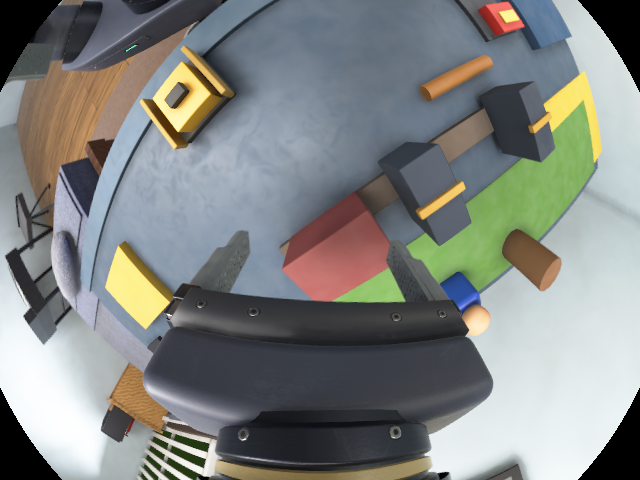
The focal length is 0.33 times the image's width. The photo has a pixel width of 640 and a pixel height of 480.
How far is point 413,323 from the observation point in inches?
2.63

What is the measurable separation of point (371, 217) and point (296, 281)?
0.106 meters

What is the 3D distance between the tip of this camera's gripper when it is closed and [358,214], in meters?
0.060

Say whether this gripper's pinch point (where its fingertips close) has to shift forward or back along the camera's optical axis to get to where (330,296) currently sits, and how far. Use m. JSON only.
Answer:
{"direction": "forward", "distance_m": 0.075}

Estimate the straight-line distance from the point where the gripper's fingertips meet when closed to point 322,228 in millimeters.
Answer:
76

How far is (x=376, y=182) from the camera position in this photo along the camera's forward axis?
0.264 metres

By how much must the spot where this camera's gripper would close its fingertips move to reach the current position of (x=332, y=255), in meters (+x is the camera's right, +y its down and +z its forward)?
(0.013, 0.011, 0.051)

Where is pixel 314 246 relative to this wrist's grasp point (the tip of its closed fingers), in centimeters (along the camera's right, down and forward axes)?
(-0.5, 0.1, 4.8)

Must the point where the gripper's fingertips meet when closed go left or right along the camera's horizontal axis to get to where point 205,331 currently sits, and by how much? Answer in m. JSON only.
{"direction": "left", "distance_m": 0.038}

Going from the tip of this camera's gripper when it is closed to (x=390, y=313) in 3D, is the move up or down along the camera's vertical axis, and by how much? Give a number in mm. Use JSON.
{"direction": "down", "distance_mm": 22}

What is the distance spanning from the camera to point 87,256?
337 mm

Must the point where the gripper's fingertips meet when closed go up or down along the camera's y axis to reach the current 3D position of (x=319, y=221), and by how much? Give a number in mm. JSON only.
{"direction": "up", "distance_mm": 28}

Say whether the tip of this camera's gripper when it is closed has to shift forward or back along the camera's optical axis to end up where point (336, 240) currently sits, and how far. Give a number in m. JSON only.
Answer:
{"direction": "forward", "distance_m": 0.044}

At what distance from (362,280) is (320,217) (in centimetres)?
9.9

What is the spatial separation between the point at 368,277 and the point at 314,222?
0.330 ft

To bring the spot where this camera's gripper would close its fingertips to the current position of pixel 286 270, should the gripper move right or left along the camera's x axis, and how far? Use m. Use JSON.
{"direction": "left", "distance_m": 0.036}

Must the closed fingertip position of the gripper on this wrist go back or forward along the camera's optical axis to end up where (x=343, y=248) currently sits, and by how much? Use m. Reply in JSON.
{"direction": "forward", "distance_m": 0.047}

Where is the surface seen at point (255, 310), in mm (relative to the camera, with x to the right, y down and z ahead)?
(-22, 24, 68)

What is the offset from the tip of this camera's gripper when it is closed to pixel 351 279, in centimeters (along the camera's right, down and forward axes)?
(3.5, 3.8, 6.4)

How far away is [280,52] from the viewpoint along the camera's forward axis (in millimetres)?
199
